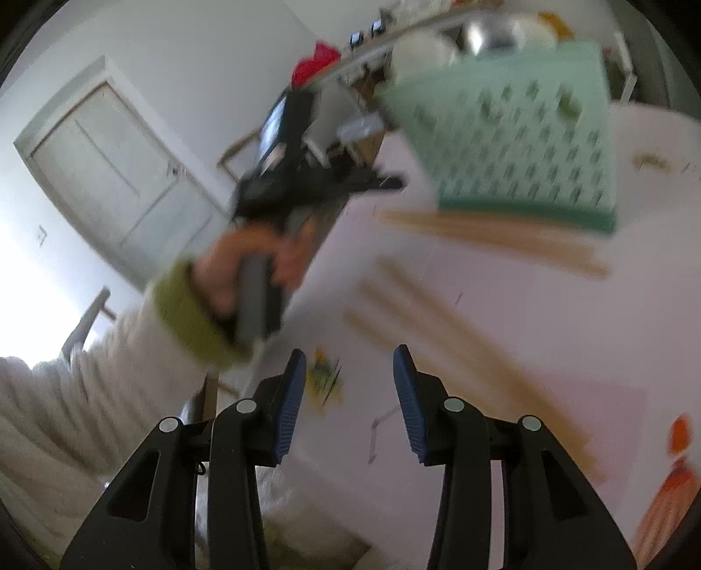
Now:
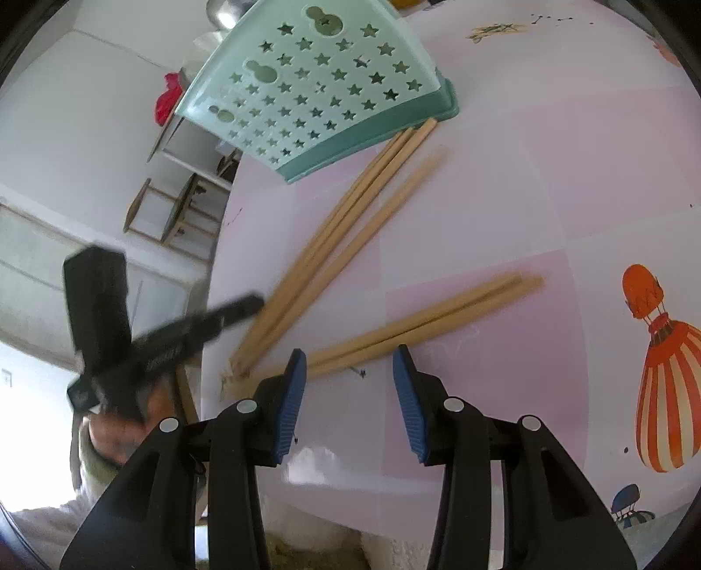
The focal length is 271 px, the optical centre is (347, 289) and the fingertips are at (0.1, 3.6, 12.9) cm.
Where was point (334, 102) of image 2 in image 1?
[530, 169]
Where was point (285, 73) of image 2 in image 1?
[507, 122]
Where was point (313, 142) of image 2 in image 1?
[489, 190]
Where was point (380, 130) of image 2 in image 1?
[551, 213]
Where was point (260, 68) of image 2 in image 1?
[489, 104]
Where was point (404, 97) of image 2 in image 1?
[584, 199]
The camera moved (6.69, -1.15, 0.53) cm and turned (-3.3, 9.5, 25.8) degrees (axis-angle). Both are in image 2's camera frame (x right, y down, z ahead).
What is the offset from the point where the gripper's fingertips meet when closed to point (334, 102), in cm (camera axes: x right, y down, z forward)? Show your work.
Same point in image 1: (530, 169)
Lens distortion: too large to triangulate
Depth by eye ≈ 15.8 cm
Right of the camera ≈ -0.9 cm
Down from the camera ≈ -13.2 cm
Offset = (right, down, depth) - fingertips = (-0.9, -13.2, 15.8) - (0.1, 3.6, 12.9) = (-1.0, -16.8, 2.9) cm
Between the fingers? no
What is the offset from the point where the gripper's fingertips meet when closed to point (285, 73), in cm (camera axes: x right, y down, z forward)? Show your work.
Same point in image 1: (507, 122)
Lens distortion: too large to triangulate
Depth by eye ≈ 13.3 cm
Right of the camera ≈ -4.1 cm
Down from the camera ≈ -14.3 cm
Offset = (right, down, depth) - fingertips = (-4.1, -14.3, 13.3) - (0.1, 3.6, 12.9) = (-4.2, -17.9, 0.4) cm
Between the fingers? no
